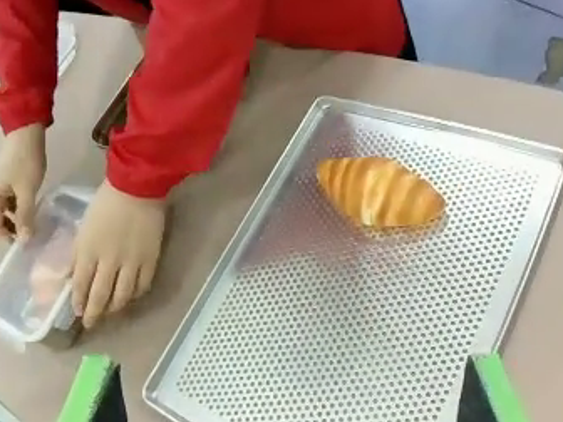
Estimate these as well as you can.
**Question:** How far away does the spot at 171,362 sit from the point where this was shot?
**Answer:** I'd estimate 0.626 meters.

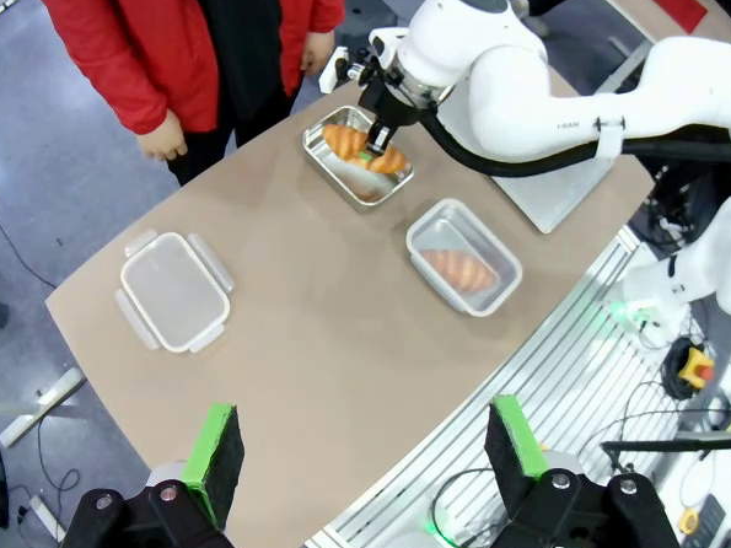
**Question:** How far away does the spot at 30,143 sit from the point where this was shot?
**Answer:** I'd estimate 1.612 meters.

